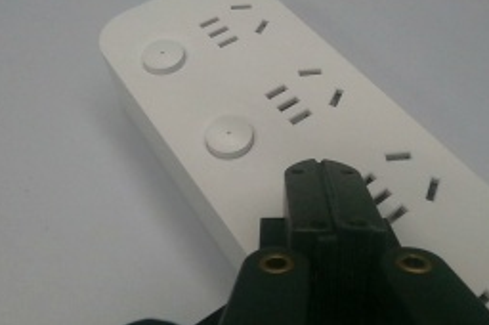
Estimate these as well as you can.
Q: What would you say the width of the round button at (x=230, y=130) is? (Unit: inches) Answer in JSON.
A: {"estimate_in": 0.5}
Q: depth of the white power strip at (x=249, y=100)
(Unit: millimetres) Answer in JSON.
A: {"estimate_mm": 131}
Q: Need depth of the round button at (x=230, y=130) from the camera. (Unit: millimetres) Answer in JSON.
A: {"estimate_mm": 123}
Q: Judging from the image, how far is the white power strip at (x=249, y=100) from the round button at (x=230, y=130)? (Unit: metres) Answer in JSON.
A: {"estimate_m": 0.014}
